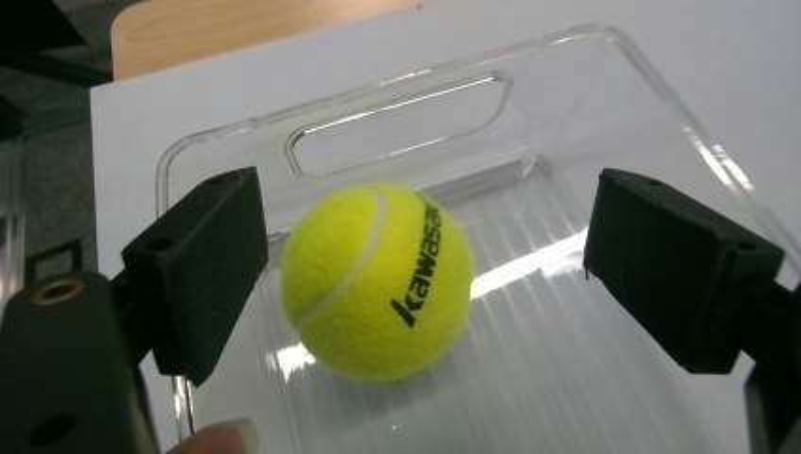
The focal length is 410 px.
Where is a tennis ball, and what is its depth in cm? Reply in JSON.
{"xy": [376, 261], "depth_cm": 11.2}
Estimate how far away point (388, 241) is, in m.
0.115
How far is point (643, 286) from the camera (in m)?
0.085
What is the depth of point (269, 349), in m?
0.171
